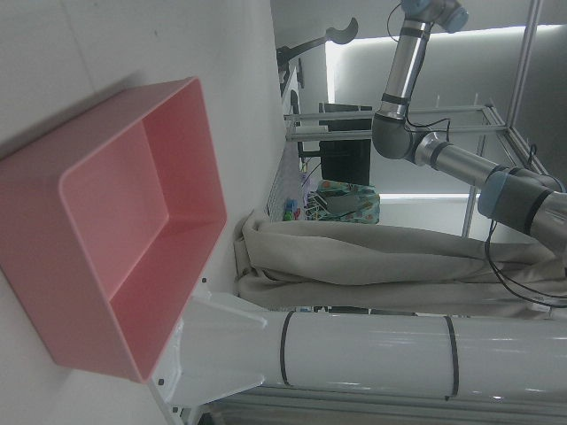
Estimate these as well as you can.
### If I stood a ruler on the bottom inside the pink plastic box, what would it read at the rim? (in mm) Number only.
99

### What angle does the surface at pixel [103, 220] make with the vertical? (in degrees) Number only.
89

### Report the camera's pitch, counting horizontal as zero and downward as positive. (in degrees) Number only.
10

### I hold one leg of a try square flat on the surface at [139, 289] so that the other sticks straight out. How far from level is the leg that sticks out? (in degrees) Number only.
2

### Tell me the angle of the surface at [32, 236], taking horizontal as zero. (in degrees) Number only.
85

